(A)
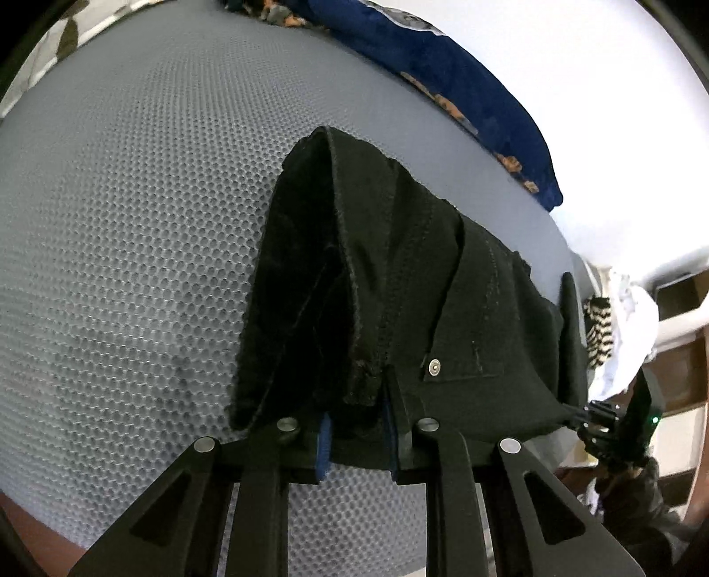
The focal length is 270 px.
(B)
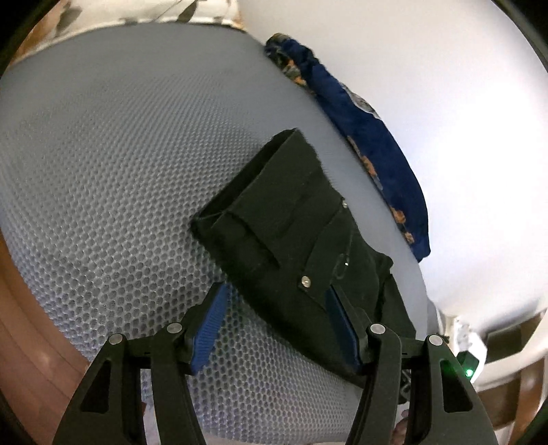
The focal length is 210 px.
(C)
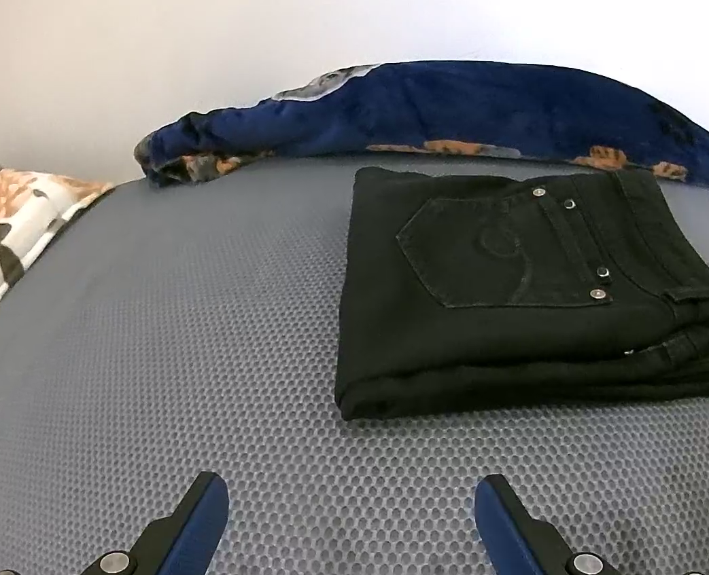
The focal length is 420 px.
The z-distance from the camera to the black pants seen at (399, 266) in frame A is 0.156 m.
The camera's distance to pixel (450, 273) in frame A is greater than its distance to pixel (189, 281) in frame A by 0.059 m.
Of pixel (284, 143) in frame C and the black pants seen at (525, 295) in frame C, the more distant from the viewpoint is pixel (284, 143) in frame C.
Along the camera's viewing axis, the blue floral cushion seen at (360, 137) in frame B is 0.447 m out.
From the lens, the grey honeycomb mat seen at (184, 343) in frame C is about 0.267 m away.
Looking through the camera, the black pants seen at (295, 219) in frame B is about 0.170 m away.
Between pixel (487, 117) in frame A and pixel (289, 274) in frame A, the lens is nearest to pixel (289, 274) in frame A.
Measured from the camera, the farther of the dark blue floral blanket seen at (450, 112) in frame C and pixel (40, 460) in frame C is the dark blue floral blanket seen at (450, 112) in frame C.
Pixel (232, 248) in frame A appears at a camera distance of 0.147 m.
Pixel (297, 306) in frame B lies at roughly 0.161 m from the camera.
